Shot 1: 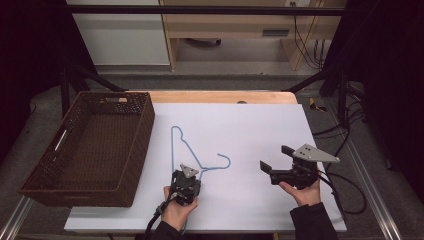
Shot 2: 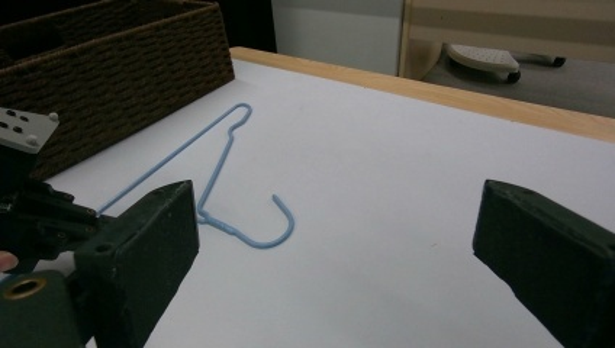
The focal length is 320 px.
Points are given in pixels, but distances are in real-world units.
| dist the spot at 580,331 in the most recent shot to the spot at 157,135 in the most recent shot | 454 mm |
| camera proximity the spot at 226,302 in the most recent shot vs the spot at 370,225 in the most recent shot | the spot at 226,302 in the most recent shot |
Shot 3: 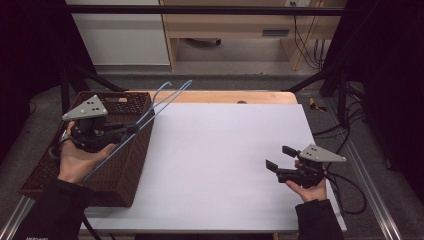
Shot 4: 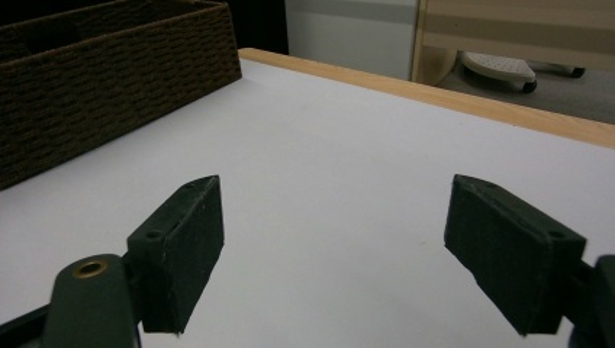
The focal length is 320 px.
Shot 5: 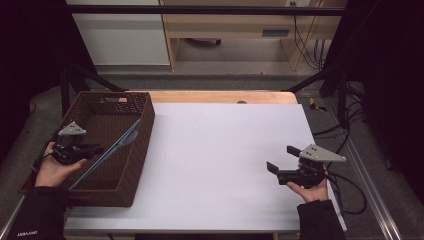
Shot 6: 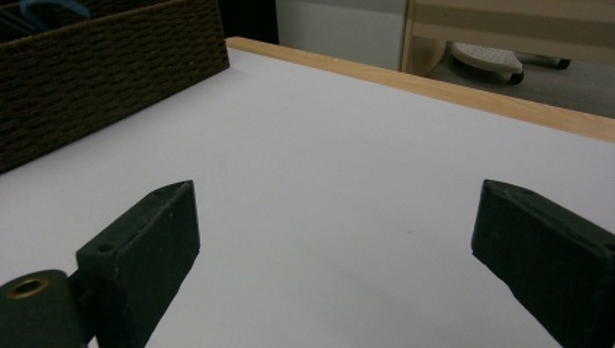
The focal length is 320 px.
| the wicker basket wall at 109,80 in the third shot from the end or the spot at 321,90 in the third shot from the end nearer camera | the wicker basket wall at 109,80 in the third shot from the end |
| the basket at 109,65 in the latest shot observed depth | 399 mm |
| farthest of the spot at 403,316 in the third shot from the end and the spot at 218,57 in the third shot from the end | the spot at 218,57 in the third shot from the end |
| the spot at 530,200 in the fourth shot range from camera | 278 mm |
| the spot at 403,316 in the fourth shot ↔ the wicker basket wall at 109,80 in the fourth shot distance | 425 mm |
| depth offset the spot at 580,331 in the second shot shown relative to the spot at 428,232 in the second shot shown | -201 mm |
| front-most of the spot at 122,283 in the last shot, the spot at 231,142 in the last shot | the spot at 122,283 in the last shot |
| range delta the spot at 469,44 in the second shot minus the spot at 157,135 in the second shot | 850 mm |
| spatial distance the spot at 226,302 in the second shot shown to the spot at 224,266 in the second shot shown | 33 mm |
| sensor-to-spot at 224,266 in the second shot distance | 261 mm |
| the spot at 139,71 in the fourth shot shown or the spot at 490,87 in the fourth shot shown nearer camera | the spot at 139,71 in the fourth shot shown |
